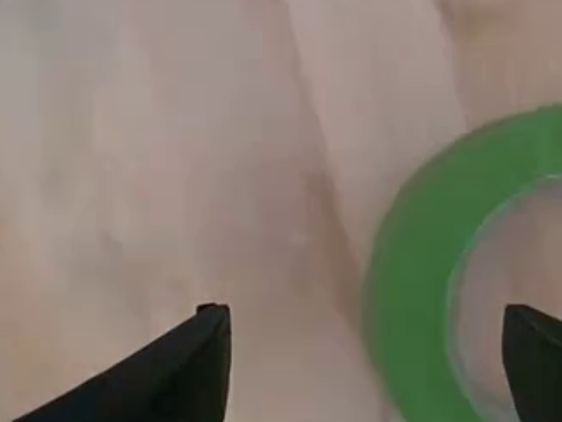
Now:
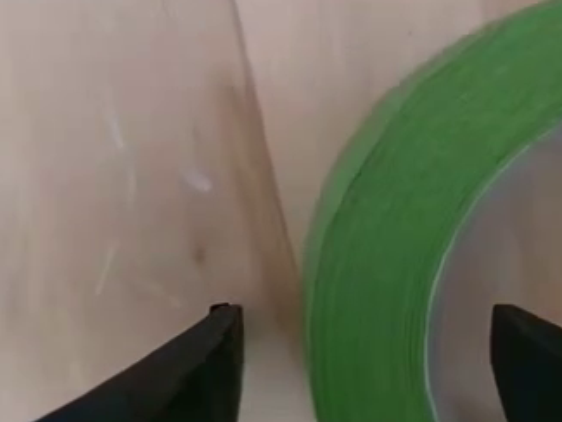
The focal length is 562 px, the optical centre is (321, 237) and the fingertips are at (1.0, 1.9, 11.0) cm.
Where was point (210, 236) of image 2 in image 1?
[305, 273]
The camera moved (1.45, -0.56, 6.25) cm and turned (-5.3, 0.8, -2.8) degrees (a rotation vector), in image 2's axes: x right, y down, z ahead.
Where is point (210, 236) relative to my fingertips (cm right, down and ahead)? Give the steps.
Match in image 1: (305, 273)
Lens distortion: small
Without the rotation = (305, 273) rotated by (5.3, -0.8, 2.8) degrees = (297, 220)
Parallax in x = 297 − 210 = 87 px
Pixels from centre = 297 − 321 = -24 px
Depth = (focal length × move right − pixels from centre × move ahead) ÷ parallax = (562 × 1.45 − (-24) × 6.25) ÷ 87 = (814.9 − (-150)) ÷ 87 = 964.9 ÷ 87 = 11.1 cm
Right of the camera = (x − centre x) × depth ÷ focal length = (210 − 321) × 11.1 ÷ 562 = -2.2 cm
Down from the camera = (y − centre y) × depth ÷ focal length = (236 − 237) × 11.1 ÷ 562 = 0.0 cm
From the fingertips = (right, down, depth) − fingertips = (-2.2, 0.0, 11.1) − (1.0, 1.9, 11.0) = (-3.2, -1.9, 0.1) cm
Is that point where the fingertips would close? maybe
